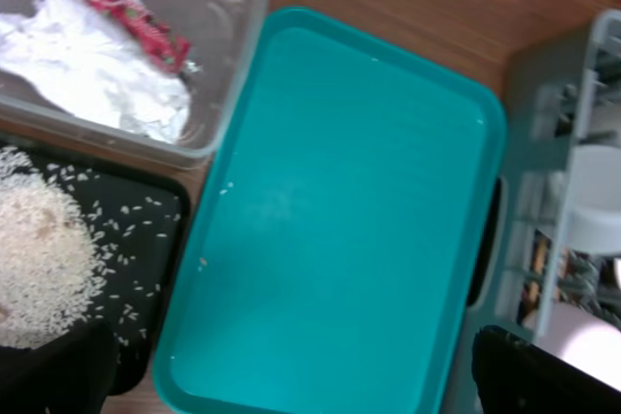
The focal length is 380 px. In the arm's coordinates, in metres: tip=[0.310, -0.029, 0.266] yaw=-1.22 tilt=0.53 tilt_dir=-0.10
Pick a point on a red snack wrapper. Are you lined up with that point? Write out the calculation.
Red snack wrapper: at (166, 46)
Going straight down, the gripper lands at: (224, 246)
Gap right in the picture ≈ -0.054 m
Gap up in the picture ≈ 0.170 m
Picture right, in the arm's axes = (cos(yaw), sin(yaw)) = (cos(-1.22), sin(-1.22)) = (0.344, -0.939)
Picture up, in the arm's axes = (-sin(yaw), cos(yaw)) = (0.939, 0.344)
Move = gap right × picture right + gap up × picture up = -0.054 × (0.344, -0.939) + 0.170 × (0.939, 0.344) = (0.141, 0.109) m
New position = tip + move = (0.310, -0.029) + (0.141, 0.109) = (0.451, 0.080) m
Distance to move = √(0.141² + 0.109²) = 0.178 m
Lined up (within 0.02 m)? 0.178 ≥ 0.02, so no
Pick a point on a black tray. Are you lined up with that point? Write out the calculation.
Black tray: at (120, 188)
Going straight down, the gripper lands at: (224, 246)
Gap right in the picture ≈ -0.096 m
Gap up in the picture ≈ 0.054 m
Picture right, in the arm's axes = (cos(yaw), sin(yaw)) = (cos(-1.22), sin(-1.22)) = (0.344, -0.939)
Picture up, in the arm's axes = (-sin(yaw), cos(yaw)) = (0.939, 0.344)
Move = gap right × picture right + gap up × picture up = -0.096 × (0.344, -0.939) + 0.054 × (0.939, 0.344) = (0.018, 0.109) m
New position = tip + move = (0.310, -0.029) + (0.018, 0.109) = (0.328, 0.080) m
Distance to move = √(0.018² + 0.109²) = 0.110 m
Lined up (within 0.02 m)? 0.110 ≥ 0.02, so no
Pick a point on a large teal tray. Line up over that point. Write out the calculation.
Large teal tray: at (316, 308)
Going straight down, the gripper lands at: (224, 246)
Gap right in the picture ≈ 0.095 m
Gap up in the picture ≈ -0.066 m
Picture right, in the arm's axes = (cos(yaw), sin(yaw)) = (cos(-1.22), sin(-1.22)) = (0.344, -0.939)
Picture up, in the arm's axes = (-sin(yaw), cos(yaw)) = (0.939, 0.344)
Move = gap right × picture right + gap up × picture up = 0.095 × (0.344, -0.939) + (-0.066) × (0.939, 0.344) = (-0.029, -0.112) m
New position = tip + move = (0.310, -0.029) + (-0.029, -0.112) = (0.281, -0.141) m
Distance to move = √((-0.029)² + (-0.112)²) = 0.116 m
Already lined up (within 0.02 m)? 0.116 ≥ 0.02, so no
